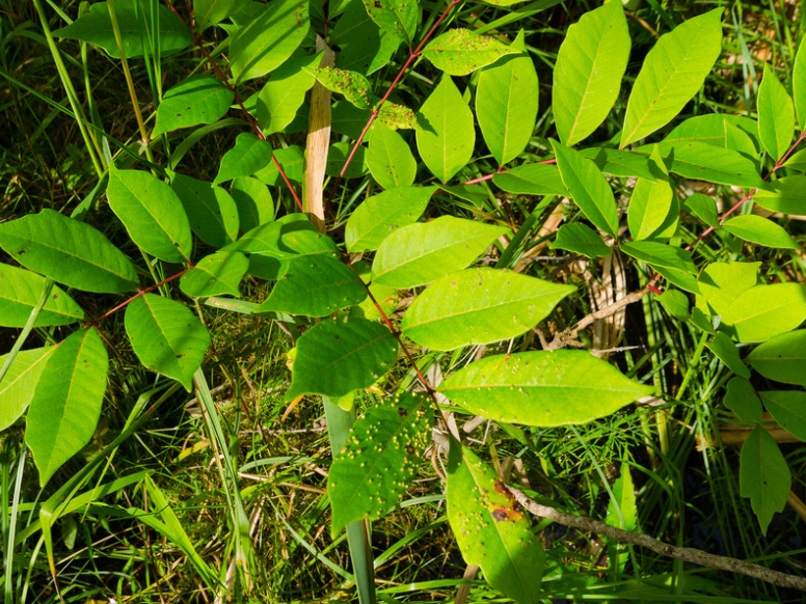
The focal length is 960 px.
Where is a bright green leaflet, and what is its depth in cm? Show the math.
Location: (542, 387)
Endpoints: (438, 387), (652, 389)
Size in pixels = √((652 − 438)² + (389 − 387)²) = 214 px
Real size ≈ 8.3 cm
Distance from the camera = focal length × real size / size in pixels = 960 × 8.3 / 214 = 37.2 cm
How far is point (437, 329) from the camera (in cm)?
39.0
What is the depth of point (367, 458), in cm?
36.9
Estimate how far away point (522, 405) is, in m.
0.372
